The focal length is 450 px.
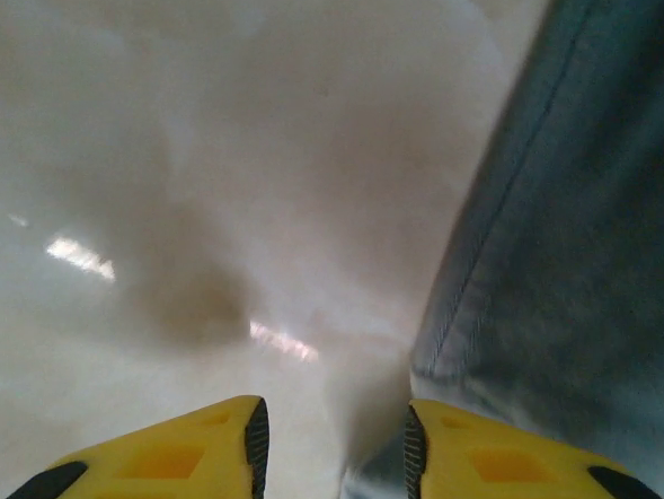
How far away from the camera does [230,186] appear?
0.084m

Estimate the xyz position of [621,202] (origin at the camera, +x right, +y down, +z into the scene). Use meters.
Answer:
(0.071, -0.011, 0.107)

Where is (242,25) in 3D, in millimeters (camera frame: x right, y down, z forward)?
(-14, -36, 72)

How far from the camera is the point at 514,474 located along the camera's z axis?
0.072 metres

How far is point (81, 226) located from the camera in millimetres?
81

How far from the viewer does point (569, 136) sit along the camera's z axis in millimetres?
97

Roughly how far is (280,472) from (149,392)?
52 mm

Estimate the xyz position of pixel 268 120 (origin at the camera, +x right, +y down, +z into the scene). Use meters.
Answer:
(-0.011, -0.023, 0.080)

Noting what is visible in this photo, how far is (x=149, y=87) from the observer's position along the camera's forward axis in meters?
0.073

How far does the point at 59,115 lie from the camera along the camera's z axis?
7.1 centimetres

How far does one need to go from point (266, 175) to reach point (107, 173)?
0.028 m

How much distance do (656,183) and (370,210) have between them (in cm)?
7.1

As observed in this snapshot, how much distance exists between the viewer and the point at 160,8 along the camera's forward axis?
0.068 metres

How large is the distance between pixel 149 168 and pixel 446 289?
7.3 centimetres

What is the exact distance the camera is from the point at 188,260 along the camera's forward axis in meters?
0.090

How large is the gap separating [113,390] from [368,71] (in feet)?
0.289

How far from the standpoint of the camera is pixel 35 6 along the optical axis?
0.210 ft

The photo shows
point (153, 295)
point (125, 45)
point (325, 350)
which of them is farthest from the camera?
point (325, 350)

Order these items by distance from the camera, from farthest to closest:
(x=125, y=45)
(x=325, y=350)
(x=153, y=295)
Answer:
(x=325, y=350), (x=153, y=295), (x=125, y=45)

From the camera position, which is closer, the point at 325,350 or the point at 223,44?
the point at 223,44

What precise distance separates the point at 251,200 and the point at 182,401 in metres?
0.055
